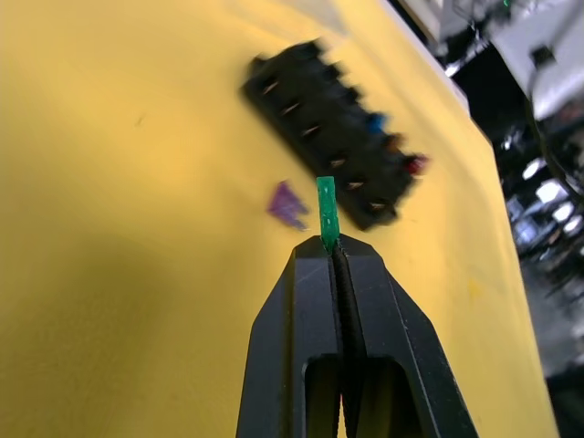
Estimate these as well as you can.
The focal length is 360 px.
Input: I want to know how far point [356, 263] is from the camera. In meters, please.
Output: 0.08 metres
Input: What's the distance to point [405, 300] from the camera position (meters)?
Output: 0.07 metres
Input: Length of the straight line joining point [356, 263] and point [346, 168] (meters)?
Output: 0.11 metres
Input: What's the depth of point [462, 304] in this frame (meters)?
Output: 0.23 metres
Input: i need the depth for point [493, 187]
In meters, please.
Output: 0.45 metres
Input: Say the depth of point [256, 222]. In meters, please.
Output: 0.15 metres
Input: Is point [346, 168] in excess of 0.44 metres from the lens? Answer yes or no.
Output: no
